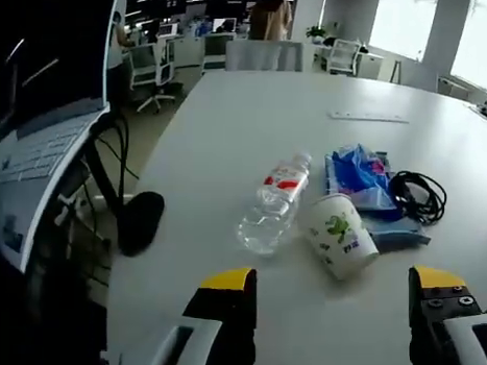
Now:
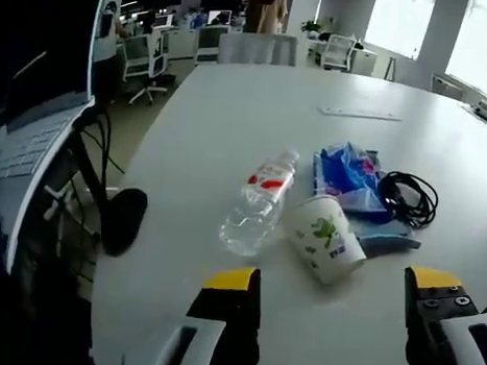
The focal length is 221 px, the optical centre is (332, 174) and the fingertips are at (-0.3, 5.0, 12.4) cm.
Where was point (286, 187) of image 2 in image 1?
[301, 188]
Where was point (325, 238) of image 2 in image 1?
[339, 234]
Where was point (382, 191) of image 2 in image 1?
[392, 190]
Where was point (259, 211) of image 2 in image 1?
[276, 210]
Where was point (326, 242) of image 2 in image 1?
[340, 238]
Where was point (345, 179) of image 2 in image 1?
[357, 179]
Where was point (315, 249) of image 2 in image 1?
[329, 246]
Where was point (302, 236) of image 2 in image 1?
[317, 233]
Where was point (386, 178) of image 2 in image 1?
[396, 178]
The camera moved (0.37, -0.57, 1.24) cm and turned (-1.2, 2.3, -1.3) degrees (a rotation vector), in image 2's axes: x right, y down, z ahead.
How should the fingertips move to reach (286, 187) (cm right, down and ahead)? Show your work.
In image 1: (301, 188)
Lens distortion: small
Without the rotation = (301, 188) rotated by (1.2, -2.3, 1.3) degrees = (292, 183)
Shift in x = 292 - 286 = 6 px, too small to triangulate
Estimated depth: about 26.2 cm
Right of the camera: about -5.6 cm
Down from the camera: about 1.6 cm
From the fingertips = (right, down, depth) - fingertips = (-5.6, 1.6, 26.2) - (-0.3, 5.0, 12.4) = (-5.3, -3.4, 13.8) cm
Would closing now pinch that exact spot? no
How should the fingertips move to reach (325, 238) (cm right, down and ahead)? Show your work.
In image 1: (339, 234)
Lens distortion: small
Without the rotation = (339, 234) rotated by (1.2, -2.3, 1.3) degrees = (329, 229)
Shift in y = 229 - 238 = -9 px, too small to triangulate
Estimated depth: about 20.8 cm
Right of the camera: about -0.7 cm
Down from the camera: about 6.2 cm
From the fingertips = (right, down, depth) - fingertips = (-0.7, 6.2, 20.8) - (-0.3, 5.0, 12.4) = (-0.4, 1.2, 8.4) cm
Would closing now pinch that exact spot? no
